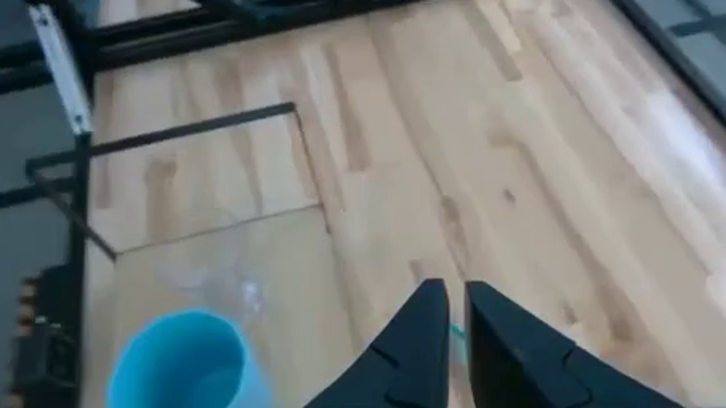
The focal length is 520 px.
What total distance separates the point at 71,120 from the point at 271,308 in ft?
1.303

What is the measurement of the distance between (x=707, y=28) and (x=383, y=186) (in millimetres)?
2039

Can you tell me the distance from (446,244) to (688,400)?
0.855 feet

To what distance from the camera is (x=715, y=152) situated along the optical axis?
564 mm

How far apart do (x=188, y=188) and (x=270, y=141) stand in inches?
4.22

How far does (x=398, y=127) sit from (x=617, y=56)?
0.315m

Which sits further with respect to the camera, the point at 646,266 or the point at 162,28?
the point at 162,28

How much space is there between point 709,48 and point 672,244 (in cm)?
183.6

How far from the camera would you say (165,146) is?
659 mm

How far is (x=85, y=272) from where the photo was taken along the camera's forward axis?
558 mm

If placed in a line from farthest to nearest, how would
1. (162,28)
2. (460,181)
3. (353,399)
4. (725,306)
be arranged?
(162,28)
(460,181)
(725,306)
(353,399)

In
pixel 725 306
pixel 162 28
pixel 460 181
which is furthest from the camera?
pixel 162 28

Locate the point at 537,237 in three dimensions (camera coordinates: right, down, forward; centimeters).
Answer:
(18.2, 3.5, 52.8)

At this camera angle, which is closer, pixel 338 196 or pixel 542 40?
pixel 338 196

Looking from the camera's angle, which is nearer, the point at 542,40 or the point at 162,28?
the point at 542,40

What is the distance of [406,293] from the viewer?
51.1 cm

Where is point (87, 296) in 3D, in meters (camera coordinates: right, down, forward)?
(-0.267, 0.091, 0.537)

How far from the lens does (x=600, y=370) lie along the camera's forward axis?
6.7cm

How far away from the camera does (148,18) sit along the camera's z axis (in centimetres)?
77.3

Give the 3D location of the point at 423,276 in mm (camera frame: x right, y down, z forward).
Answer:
(62, 72, 520)

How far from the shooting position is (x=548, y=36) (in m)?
0.704

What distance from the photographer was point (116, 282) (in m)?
0.510

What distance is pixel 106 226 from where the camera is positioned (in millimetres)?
598
